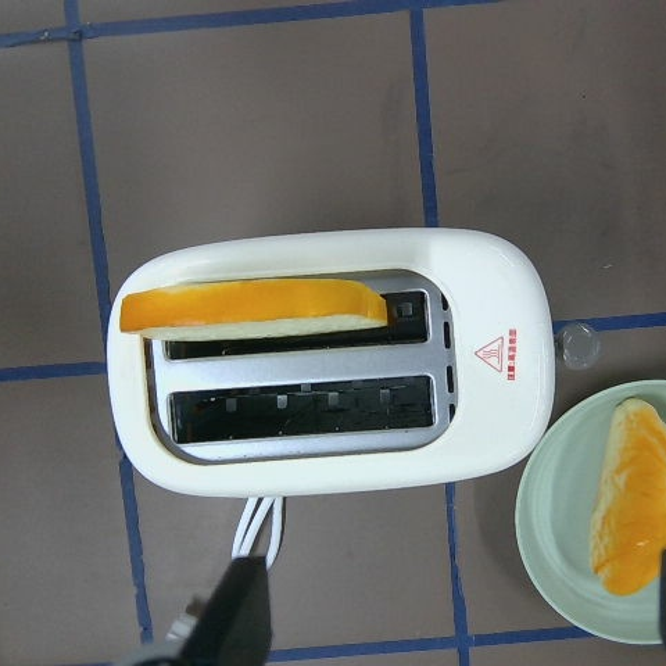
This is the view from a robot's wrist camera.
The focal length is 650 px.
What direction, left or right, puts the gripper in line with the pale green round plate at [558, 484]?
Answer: Right.
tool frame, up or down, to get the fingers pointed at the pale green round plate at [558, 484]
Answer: Down.
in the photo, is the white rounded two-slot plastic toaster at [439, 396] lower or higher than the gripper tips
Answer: Higher.
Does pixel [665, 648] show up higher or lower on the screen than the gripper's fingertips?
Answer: Lower.
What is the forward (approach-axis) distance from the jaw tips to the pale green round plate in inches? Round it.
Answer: 12 inches.
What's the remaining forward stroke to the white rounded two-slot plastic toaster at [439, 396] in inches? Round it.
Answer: 6 inches.
